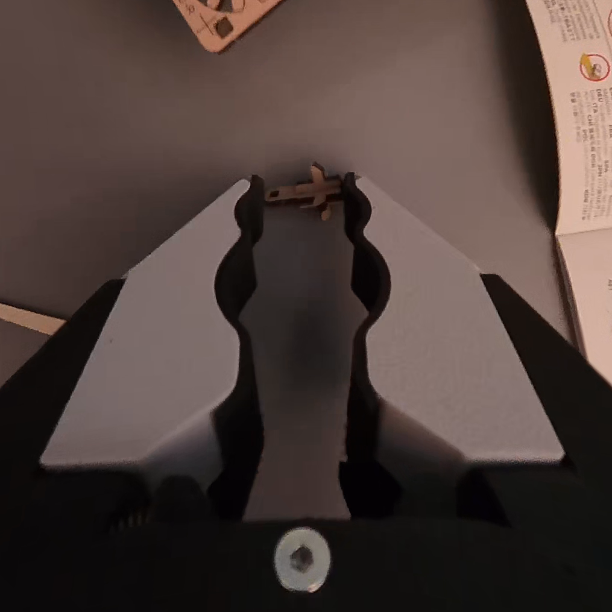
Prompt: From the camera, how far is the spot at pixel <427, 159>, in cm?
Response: 15.2 cm

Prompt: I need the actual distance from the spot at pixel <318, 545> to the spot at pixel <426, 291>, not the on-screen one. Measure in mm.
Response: 49 mm

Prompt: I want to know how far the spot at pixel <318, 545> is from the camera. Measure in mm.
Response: 57 mm

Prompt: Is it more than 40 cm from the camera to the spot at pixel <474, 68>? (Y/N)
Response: N

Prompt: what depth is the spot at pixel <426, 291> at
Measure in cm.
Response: 9.2 cm

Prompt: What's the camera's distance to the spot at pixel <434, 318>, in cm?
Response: 8.6 cm

